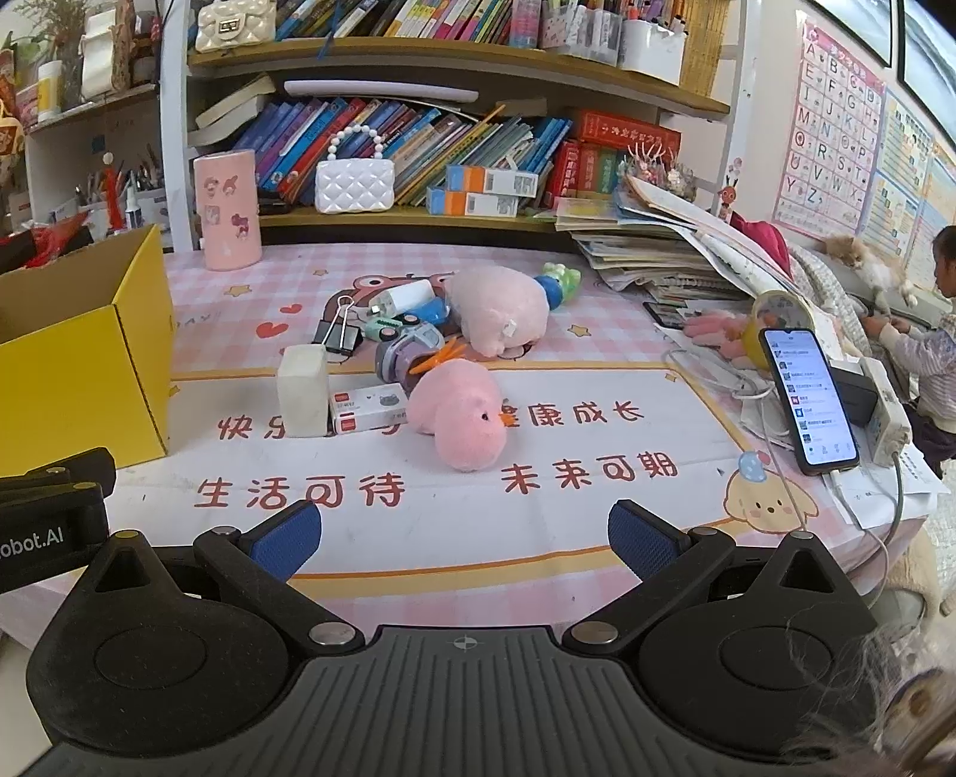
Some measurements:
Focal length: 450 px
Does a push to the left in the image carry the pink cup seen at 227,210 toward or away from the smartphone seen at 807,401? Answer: away from
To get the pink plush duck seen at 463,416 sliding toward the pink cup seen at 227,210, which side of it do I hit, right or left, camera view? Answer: right
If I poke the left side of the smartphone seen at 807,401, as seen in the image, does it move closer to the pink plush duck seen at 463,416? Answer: no
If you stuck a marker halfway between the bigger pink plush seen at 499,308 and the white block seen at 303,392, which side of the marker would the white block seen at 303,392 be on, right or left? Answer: left
